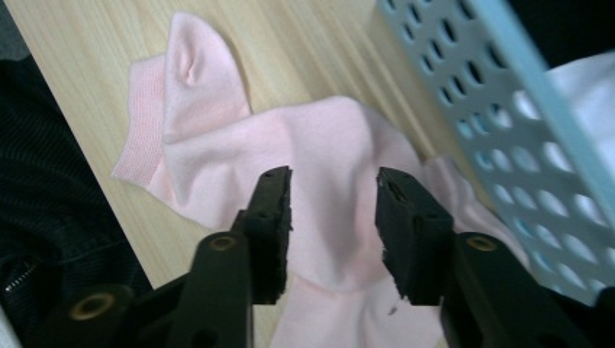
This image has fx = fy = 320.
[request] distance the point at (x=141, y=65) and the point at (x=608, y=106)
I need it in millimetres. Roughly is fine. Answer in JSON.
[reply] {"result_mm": 205}
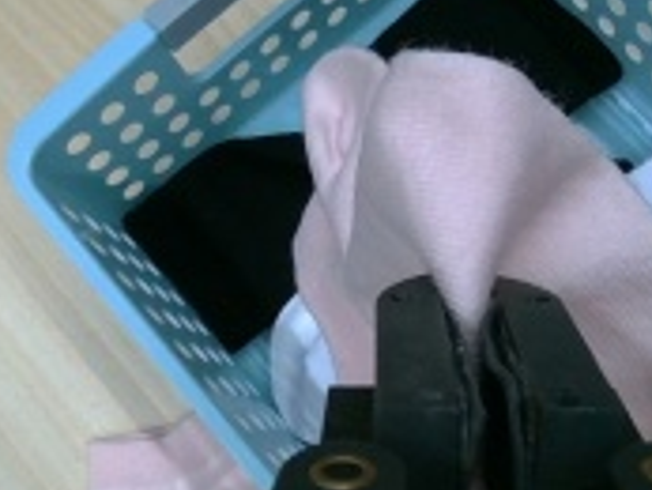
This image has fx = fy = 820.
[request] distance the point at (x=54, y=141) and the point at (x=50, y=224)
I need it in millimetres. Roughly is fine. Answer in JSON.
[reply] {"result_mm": 29}
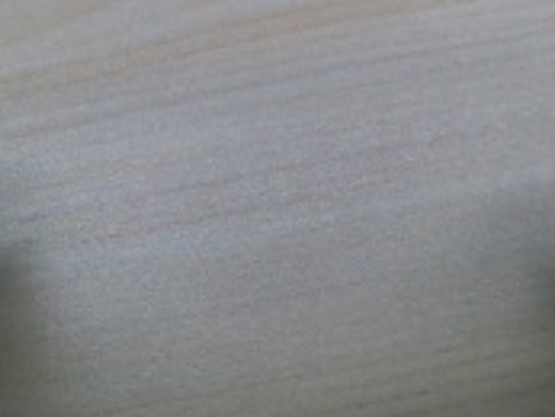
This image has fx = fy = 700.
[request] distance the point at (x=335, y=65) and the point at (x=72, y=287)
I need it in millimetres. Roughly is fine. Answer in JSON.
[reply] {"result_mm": 72}
